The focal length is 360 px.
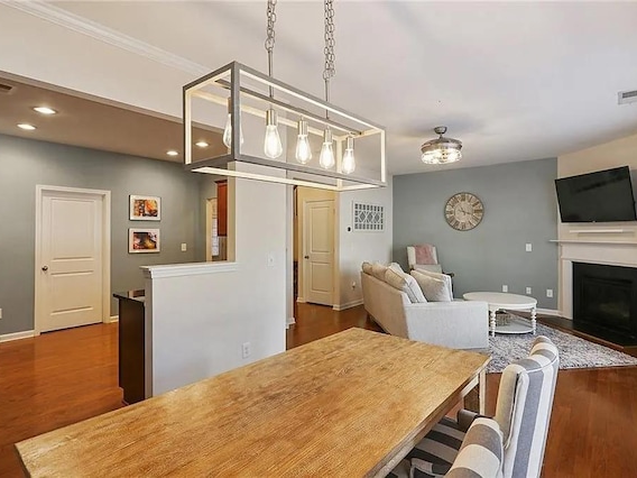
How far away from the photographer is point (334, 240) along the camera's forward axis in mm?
6268

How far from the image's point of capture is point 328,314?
19.3 feet

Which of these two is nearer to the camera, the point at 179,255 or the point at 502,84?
the point at 502,84

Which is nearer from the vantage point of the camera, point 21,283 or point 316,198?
point 21,283

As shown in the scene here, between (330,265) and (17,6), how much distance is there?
17.0 feet

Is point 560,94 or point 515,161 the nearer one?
point 560,94

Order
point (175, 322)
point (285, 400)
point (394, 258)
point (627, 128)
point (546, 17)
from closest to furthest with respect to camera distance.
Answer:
point (285, 400), point (546, 17), point (175, 322), point (627, 128), point (394, 258)

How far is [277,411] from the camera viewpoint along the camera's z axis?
1180 millimetres

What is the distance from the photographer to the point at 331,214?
645 centimetres

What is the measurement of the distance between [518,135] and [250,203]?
347 cm

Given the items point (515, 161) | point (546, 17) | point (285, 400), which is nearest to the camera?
point (285, 400)

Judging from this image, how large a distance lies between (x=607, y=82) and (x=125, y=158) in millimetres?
5893

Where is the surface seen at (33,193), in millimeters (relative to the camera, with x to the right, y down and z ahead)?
(-3635, -579, 4727)

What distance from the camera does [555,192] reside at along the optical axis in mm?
5675

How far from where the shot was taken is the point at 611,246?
4.73 meters

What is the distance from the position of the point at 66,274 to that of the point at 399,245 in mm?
5706

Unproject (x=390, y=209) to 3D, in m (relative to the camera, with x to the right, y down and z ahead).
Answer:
(1.51, -0.62, 7.50)

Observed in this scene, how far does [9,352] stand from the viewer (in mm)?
4104

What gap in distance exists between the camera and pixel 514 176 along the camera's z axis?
19.9ft

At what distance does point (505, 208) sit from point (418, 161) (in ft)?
5.73

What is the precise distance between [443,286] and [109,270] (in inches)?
186

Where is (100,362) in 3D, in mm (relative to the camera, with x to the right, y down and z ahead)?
(-2227, 1267, 3773)

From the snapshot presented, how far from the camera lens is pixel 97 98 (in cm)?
222
